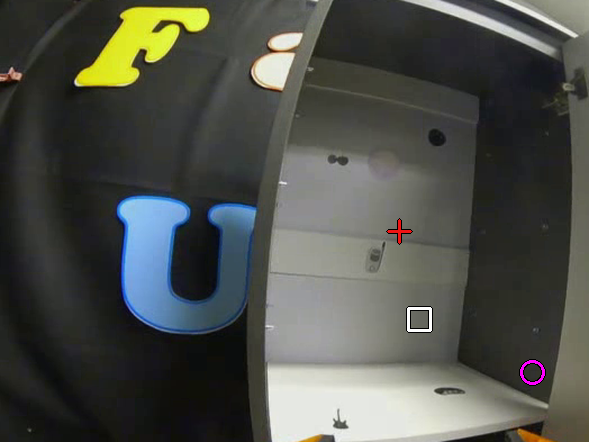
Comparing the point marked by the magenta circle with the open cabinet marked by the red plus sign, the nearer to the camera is the point marked by the magenta circle.
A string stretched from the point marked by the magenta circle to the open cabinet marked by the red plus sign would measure 345 millimetres.
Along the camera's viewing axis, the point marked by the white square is 578 millimetres out.
